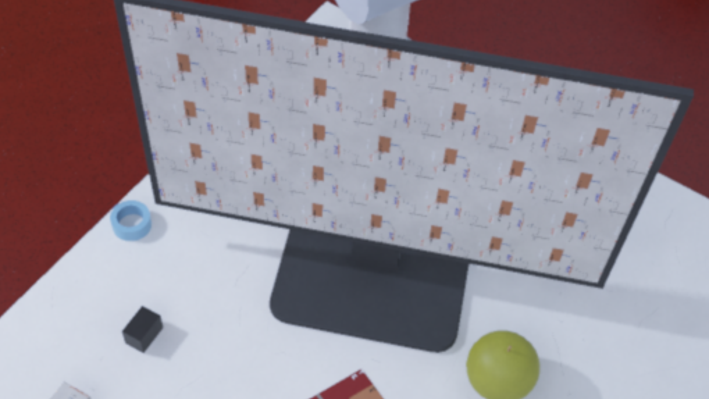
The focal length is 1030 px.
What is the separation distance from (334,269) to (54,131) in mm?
1167

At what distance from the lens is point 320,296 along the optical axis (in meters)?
1.183

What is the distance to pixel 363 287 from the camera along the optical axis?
1193mm

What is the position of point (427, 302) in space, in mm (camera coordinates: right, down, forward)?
(85, 119, 1184)

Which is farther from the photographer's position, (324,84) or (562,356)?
(562,356)

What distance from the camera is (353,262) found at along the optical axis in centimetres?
120.5

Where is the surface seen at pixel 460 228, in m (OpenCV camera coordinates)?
(0.113, 0.031, 1.093)

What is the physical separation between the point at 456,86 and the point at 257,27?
0.184 m

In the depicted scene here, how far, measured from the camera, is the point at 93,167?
2.124 meters

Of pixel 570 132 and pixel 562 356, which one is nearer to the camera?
pixel 570 132

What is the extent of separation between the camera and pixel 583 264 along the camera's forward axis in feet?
3.615

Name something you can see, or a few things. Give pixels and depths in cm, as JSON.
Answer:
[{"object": "monitor", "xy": [389, 159], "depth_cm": 102.4}]

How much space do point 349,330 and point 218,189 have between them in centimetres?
21.6

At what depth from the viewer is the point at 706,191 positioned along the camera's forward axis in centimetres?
215.6

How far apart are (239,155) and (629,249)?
0.502m

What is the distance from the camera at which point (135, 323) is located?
1.131 metres

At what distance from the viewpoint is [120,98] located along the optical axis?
2238mm
